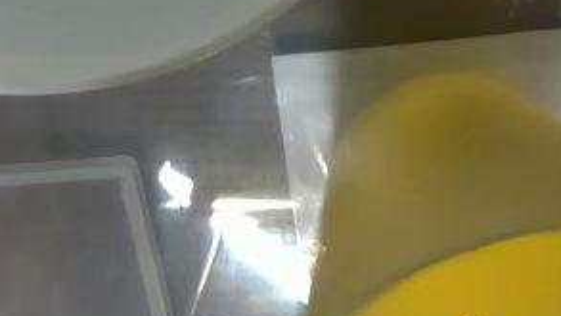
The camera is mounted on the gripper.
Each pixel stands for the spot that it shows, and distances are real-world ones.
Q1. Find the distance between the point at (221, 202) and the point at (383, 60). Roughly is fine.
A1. 6 cm.

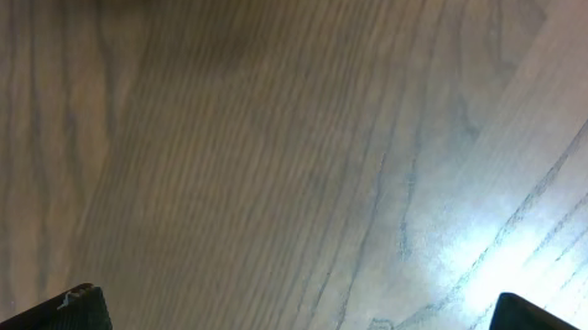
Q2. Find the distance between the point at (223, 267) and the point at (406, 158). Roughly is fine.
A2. 12 cm.

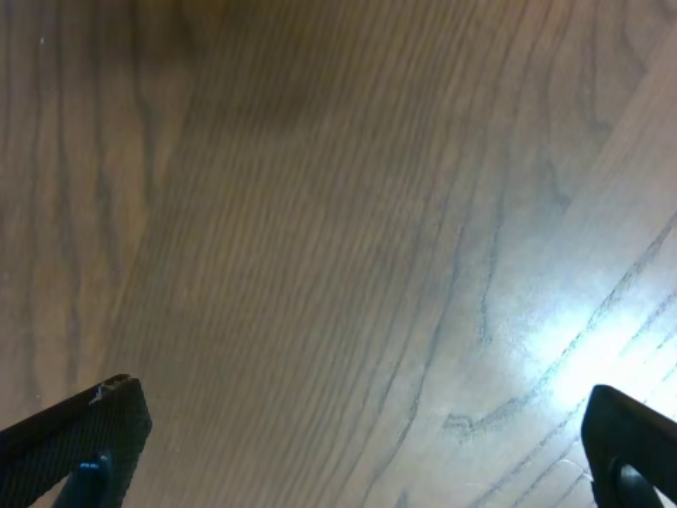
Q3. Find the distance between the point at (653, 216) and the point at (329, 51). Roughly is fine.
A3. 17 cm.

